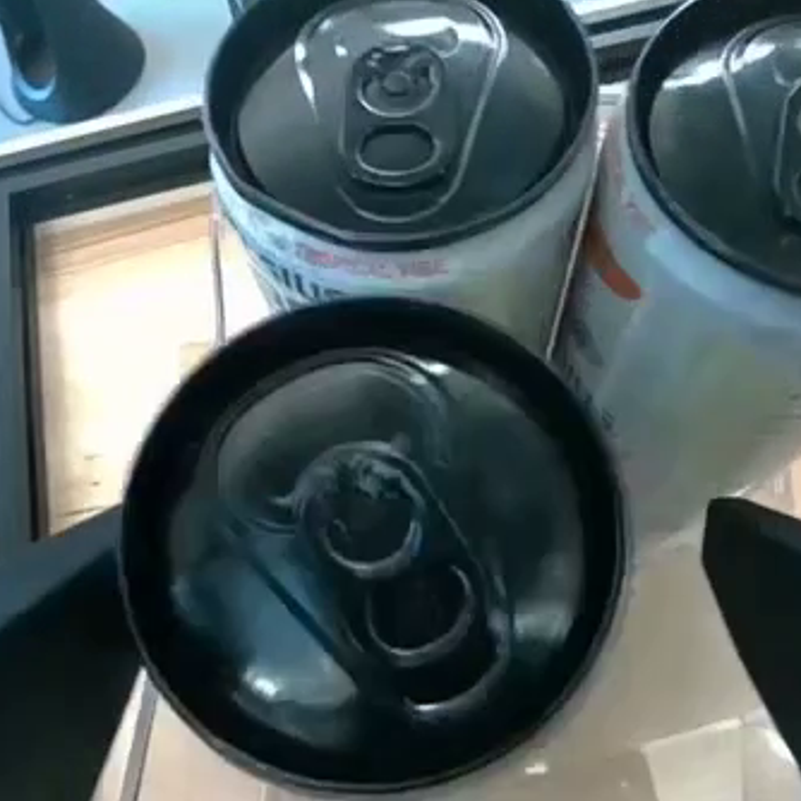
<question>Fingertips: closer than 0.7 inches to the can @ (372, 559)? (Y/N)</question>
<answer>N</answer>
